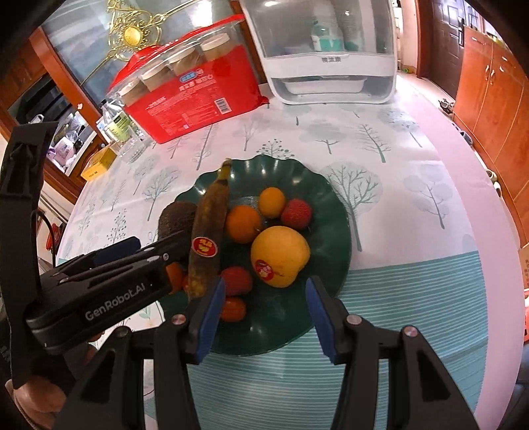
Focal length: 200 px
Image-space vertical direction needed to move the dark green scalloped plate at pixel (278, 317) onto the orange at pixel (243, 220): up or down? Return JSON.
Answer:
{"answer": "up"}
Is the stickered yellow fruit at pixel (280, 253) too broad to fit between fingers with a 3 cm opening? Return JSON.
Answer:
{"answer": true}
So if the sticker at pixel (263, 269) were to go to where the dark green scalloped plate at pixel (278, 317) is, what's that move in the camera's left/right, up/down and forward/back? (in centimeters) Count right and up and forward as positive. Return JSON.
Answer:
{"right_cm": 1.3, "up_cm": -4.8, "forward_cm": 0.5}
